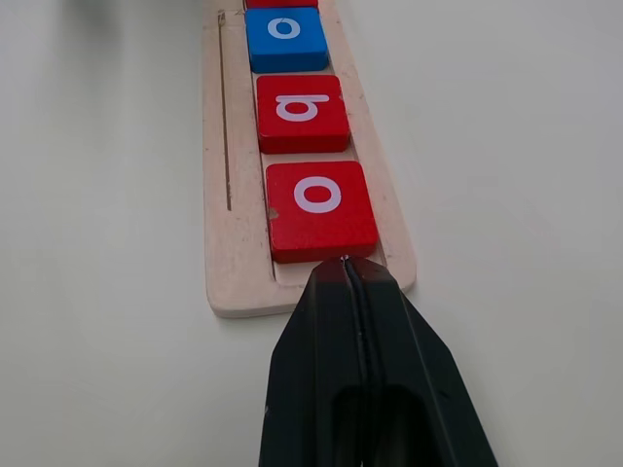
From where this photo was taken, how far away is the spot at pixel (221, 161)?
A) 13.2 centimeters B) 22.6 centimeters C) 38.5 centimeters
A)
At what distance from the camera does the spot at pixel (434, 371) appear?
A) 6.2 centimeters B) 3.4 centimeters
A)
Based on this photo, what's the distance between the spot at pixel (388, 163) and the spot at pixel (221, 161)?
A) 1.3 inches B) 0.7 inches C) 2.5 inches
C)
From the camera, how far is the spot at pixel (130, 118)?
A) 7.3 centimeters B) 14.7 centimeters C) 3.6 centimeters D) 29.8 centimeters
B)
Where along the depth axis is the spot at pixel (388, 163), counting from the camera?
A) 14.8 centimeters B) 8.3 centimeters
A)
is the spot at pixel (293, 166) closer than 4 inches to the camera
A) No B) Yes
A)
